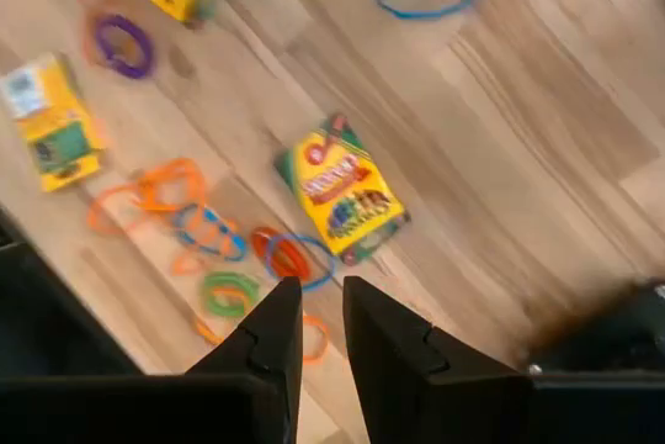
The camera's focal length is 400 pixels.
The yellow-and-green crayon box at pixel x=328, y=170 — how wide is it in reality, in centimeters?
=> The real width of the yellow-and-green crayon box at pixel x=328, y=170 is roughly 6.8 cm.
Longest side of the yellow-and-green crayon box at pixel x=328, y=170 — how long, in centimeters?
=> Tip to tip, the yellow-and-green crayon box at pixel x=328, y=170 measures about 10.9 cm.
